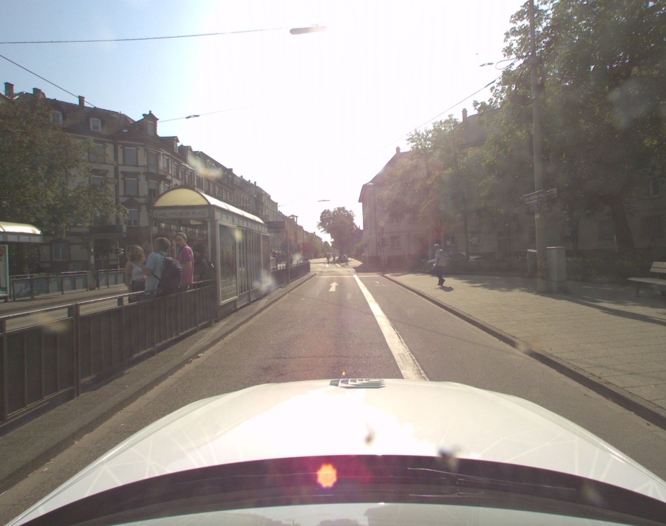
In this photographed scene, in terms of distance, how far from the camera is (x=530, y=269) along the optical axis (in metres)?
9.95

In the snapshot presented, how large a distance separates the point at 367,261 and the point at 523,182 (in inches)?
1247

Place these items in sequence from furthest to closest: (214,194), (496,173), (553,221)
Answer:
1. (214,194)
2. (553,221)
3. (496,173)

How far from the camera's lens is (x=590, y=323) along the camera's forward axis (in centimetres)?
600

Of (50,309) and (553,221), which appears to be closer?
(50,309)

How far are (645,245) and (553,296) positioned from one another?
25329mm

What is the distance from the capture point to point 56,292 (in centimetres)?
1541

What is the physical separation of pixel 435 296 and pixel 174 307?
785 centimetres

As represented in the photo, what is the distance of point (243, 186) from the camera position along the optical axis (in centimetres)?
7871

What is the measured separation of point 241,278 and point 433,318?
17.2 ft

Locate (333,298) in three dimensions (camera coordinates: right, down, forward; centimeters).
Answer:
(5, 122, 1172)

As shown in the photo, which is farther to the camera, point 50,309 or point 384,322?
point 50,309

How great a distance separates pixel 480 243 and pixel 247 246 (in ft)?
109

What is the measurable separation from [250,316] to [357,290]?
261 inches

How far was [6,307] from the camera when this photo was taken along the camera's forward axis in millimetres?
11995

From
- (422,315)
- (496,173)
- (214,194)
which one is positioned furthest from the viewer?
(214,194)

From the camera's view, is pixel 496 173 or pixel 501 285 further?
pixel 496 173

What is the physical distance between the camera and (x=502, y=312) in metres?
7.54

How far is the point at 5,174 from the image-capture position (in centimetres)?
2171

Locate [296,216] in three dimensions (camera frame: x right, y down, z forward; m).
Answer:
(-2.28, -2.97, 21.87)

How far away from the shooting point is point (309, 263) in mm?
27367

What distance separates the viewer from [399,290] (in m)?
14.0

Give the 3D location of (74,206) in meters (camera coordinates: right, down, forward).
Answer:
(-19.05, -4.20, 25.90)
